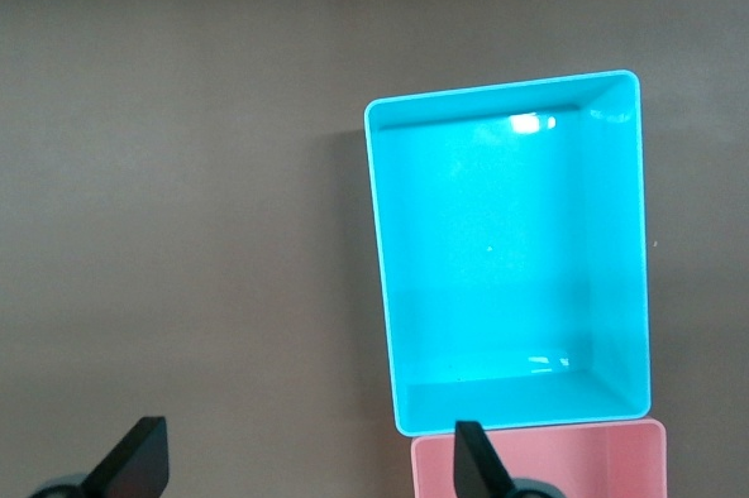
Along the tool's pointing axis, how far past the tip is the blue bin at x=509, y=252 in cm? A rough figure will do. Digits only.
39
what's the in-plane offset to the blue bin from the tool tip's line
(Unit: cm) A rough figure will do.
right by 20, up by 2
